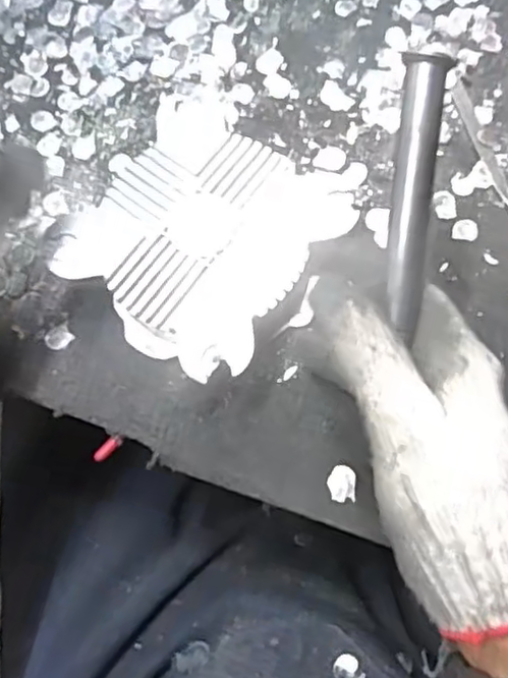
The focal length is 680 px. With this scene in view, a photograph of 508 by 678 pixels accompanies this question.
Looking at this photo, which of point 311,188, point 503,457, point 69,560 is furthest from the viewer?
point 69,560

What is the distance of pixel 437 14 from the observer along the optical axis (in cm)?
43.7

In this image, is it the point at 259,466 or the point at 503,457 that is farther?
the point at 259,466

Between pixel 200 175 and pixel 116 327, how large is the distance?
10.2 centimetres

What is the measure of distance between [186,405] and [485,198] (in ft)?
0.722

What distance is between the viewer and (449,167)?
0.410 metres

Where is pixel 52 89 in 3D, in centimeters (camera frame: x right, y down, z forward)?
(-13.5, -17.0, 46.0)

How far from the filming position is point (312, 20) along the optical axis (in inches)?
17.61

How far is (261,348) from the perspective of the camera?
0.399m

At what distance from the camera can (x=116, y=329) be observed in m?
0.410

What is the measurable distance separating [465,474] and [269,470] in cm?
14.4

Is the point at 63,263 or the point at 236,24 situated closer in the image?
the point at 63,263

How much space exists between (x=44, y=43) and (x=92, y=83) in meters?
0.048

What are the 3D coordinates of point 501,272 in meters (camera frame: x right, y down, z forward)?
(0.149, -0.040, 0.394)

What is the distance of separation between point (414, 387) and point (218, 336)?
12.1cm

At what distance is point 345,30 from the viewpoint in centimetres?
44.3

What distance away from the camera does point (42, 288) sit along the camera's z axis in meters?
0.431

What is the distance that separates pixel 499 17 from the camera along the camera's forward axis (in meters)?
0.431

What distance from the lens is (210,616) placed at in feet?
1.483

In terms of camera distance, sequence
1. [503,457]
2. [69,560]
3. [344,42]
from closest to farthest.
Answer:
[503,457], [344,42], [69,560]

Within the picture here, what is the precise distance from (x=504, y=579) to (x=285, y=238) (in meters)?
0.201

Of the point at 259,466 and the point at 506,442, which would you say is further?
the point at 259,466

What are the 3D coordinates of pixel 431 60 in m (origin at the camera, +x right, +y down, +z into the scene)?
(0.080, -0.126, 0.291)
